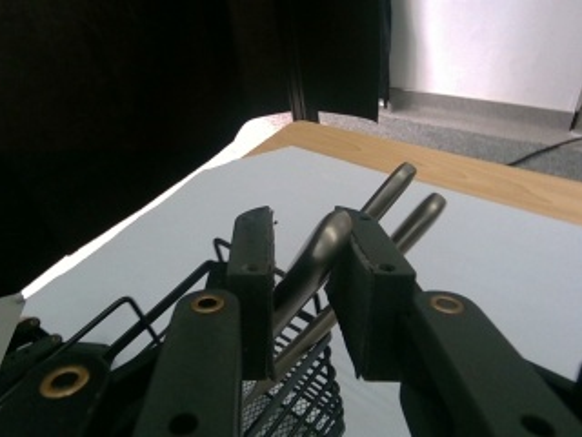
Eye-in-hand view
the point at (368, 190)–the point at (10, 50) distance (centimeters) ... 100.1
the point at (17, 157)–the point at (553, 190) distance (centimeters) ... 118.6
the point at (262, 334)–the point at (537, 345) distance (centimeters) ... 27.9
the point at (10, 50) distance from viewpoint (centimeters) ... 93.5
